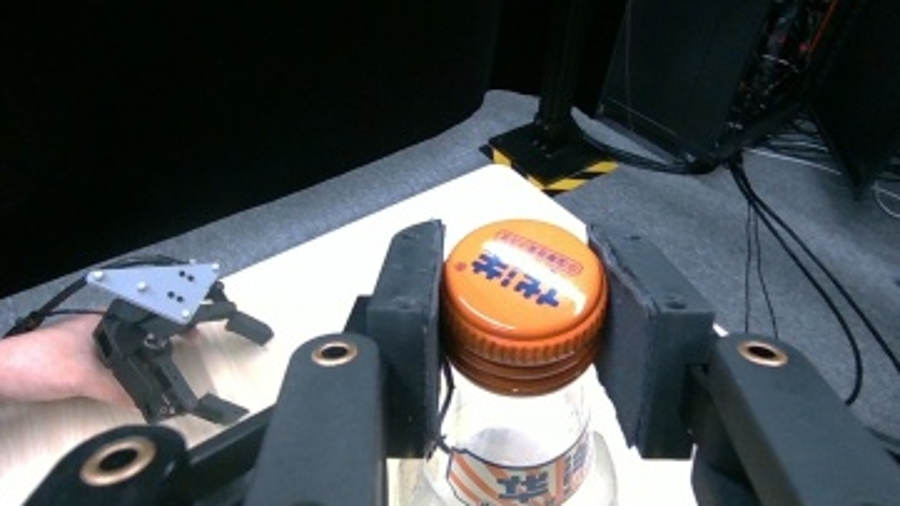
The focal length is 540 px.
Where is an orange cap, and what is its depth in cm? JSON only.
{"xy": [524, 287], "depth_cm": 8.7}
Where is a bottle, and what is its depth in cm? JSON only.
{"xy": [517, 472], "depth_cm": 9.6}
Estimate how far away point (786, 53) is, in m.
1.825
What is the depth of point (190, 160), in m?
1.203
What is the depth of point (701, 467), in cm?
7.3
